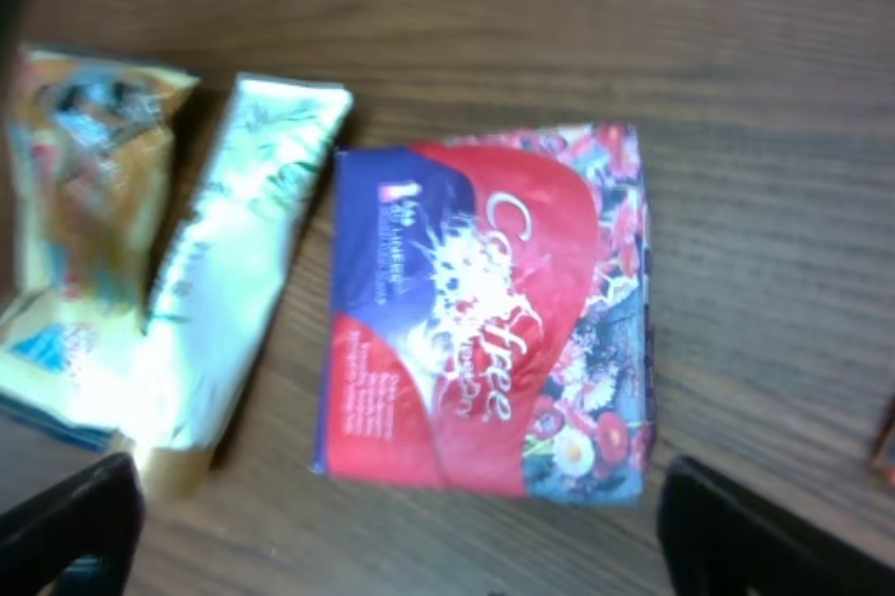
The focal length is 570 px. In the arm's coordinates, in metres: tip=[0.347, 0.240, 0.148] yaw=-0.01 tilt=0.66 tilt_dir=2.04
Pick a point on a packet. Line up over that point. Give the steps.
Packet: pixel (485, 397)
Going straight down, the gripper lands at: (499, 425)
Gap right in the image: about -0.005 m
Gap up in the image: about 0.009 m
Image right, in the arm's axes = (cos(yaw), sin(yaw)) = (cos(-0.01), sin(-0.01)) = (1.000, -0.010)
Image up, in the arm's axes = (-sin(yaw), cos(yaw)) = (0.010, 1.000)
Move = gap right * image right + gap up * image up = -0.005 * (1.000, -0.010) + 0.009 * (0.010, 1.000) = (-0.005, 0.009) m
Target = tip + move = (0.347, 0.240) + (-0.005, 0.009) = (0.342, 0.249) m
Distance to move = sqrt((-0.005)^2 + 0.009^2) = 0.010 m
Already lined up (within 0.02 m)? 0.010 < 0.02, so yes
